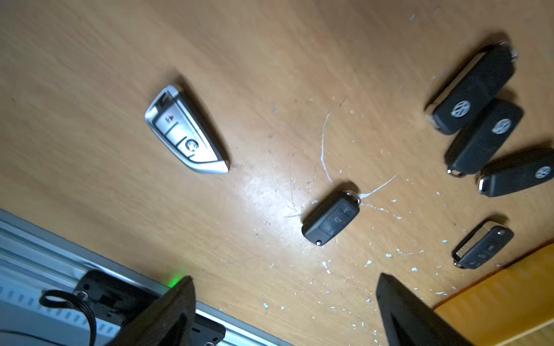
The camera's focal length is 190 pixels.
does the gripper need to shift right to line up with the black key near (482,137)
yes

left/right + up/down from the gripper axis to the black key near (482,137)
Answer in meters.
The sideways and vertical offset from the gripper's axis to the black key near (482,137) is 0.175 m to the right and 0.038 m up.

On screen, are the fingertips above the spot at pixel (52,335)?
Yes.

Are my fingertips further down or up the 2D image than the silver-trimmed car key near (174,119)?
The fingertips are further down in the 2D image.

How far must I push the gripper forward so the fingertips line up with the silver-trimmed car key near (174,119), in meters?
Only counting the approach direction, the silver-trimmed car key near (174,119) is forward of the fingertip plane by 0.097 m.

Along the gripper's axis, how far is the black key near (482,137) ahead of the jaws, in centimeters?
Measured along the approach axis, the fingertips are short of the black key near (482,137) by 10.5 cm.

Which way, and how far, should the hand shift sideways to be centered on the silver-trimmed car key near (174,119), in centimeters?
The sideways correction needed to align the end effector with the silver-trimmed car key near (174,119) is 8.9 cm to the left.

